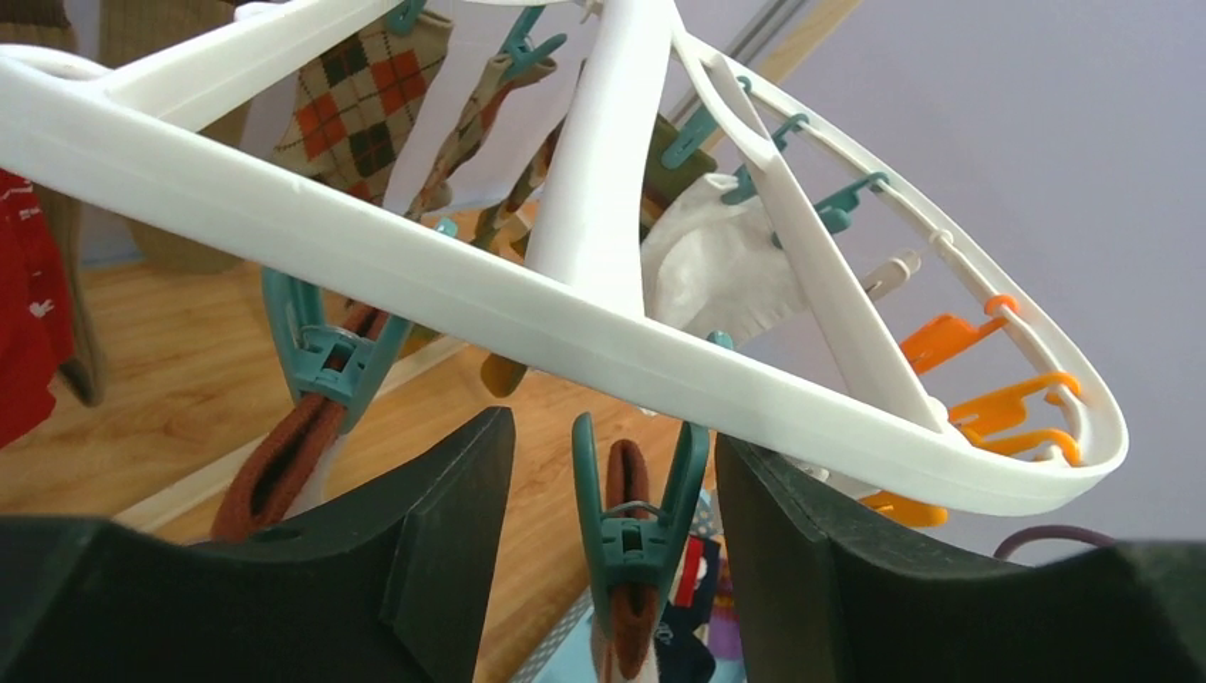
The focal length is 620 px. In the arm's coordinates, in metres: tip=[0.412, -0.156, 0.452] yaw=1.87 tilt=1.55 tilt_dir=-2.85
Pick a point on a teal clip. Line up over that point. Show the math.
Teal clip: at (633, 535)
Where the gripper would land: below the image
Error right in the image: about 0.005 m
Error up in the image: about -0.028 m, ignoring height (the point only appears above the landing spot because of the viewpoint)
Image right, in the arm's axes = (cos(yaw), sin(yaw)) = (cos(1.87), sin(1.87)) = (-0.295, 0.956)
Image up, in the arm's axes = (-sin(yaw), cos(yaw)) = (-0.956, -0.295)
Move = error right * image right + error up * image up = 0.005 * (-0.295, 0.956) + (-0.028) * (-0.956, -0.295) = (0.025, 0.013) m
Target = tip + move = (0.412, -0.156) + (0.025, 0.013) = (0.437, -0.143) m
Length of the move = sqrt(0.025^2 + 0.013^2) = 0.028 m
Lined up before the move (within 0.02 m)? 0.028 >= 0.02, so no
